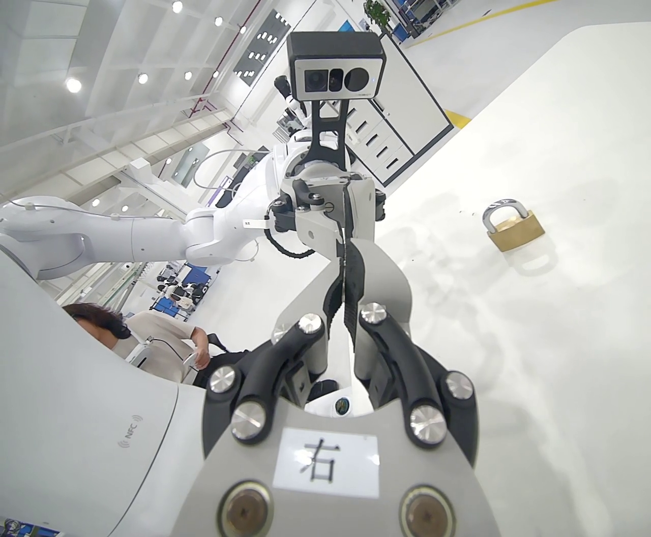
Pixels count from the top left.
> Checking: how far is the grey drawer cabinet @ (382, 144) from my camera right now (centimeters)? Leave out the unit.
190.9
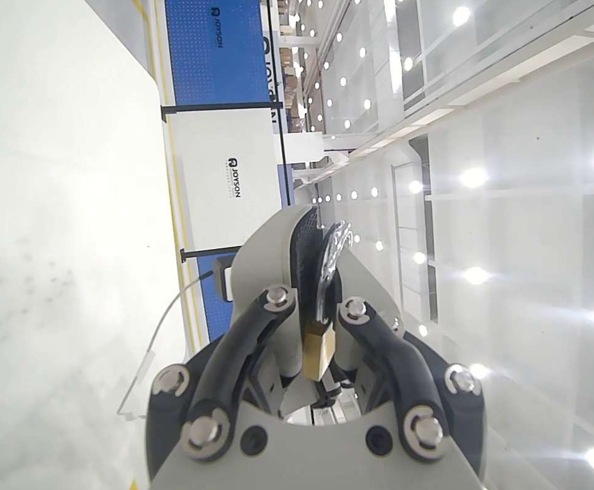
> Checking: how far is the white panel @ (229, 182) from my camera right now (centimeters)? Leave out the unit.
295.7
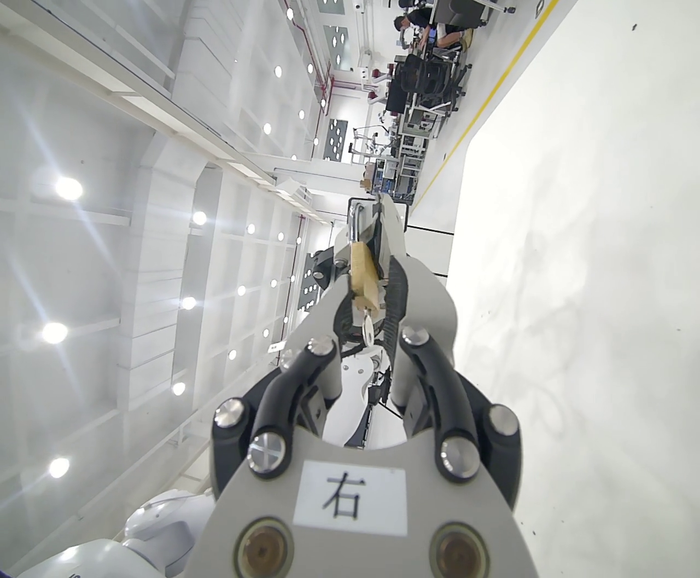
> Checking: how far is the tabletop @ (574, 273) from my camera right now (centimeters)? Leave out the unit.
20.8
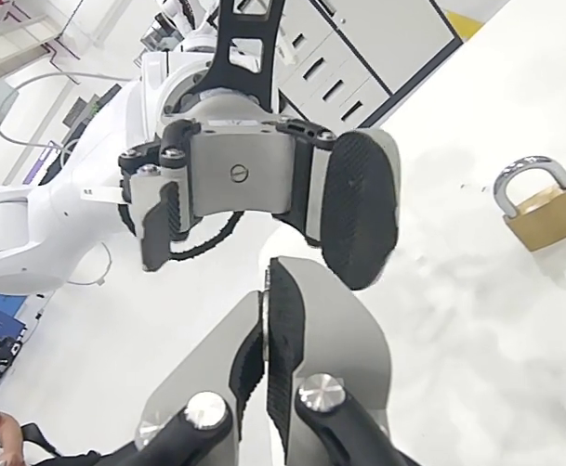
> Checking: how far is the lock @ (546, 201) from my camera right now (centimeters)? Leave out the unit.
26.7
